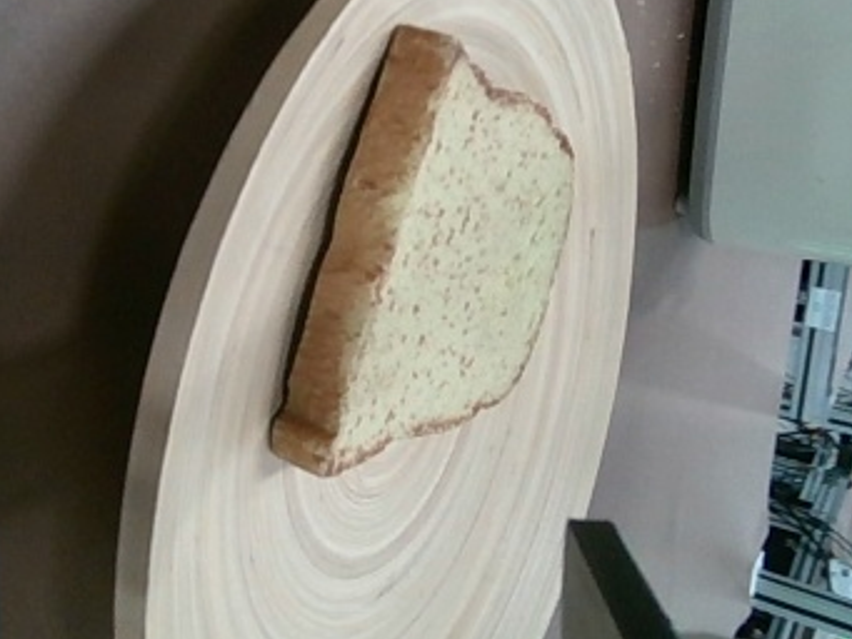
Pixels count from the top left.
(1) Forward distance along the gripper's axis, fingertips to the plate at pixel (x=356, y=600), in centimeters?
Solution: approx. 13.4 centimeters
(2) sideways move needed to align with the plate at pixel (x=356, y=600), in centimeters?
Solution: right 1.6 centimeters
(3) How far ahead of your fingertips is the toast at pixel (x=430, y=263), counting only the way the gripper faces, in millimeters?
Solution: approx. 109 millimeters
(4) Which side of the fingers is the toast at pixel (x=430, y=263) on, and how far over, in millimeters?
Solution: right 36 millimeters
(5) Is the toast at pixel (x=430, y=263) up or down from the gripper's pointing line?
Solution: up
